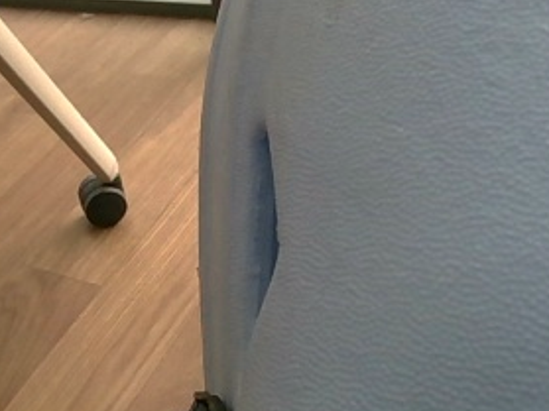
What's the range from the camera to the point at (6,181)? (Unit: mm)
around 1014 mm
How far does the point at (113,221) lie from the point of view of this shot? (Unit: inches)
around 35 in
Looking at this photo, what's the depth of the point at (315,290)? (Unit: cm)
around 7 cm
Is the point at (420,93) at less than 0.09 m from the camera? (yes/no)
yes
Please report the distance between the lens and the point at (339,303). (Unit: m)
around 0.07 m
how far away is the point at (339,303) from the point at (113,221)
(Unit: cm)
around 85 cm
